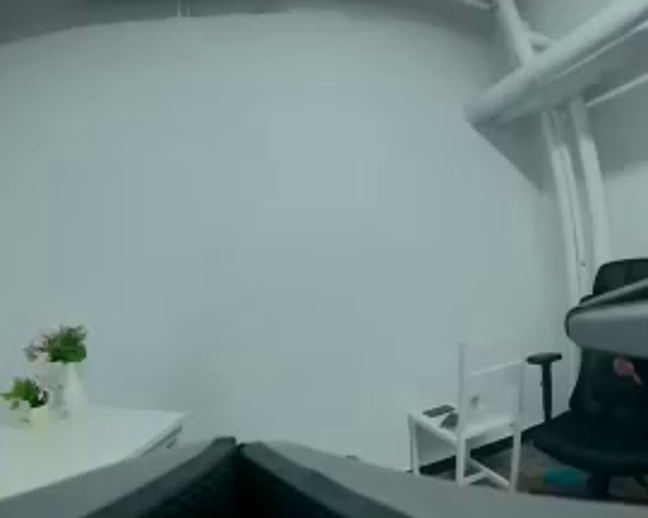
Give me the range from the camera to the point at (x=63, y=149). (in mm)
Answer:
1399 mm
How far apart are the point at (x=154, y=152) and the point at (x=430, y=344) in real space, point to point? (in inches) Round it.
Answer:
68 in
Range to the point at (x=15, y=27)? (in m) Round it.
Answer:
1.33 m
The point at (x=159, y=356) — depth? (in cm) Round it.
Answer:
148 cm
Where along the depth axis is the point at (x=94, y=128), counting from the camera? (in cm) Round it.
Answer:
146 cm
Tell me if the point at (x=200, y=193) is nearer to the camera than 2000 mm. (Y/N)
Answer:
Y
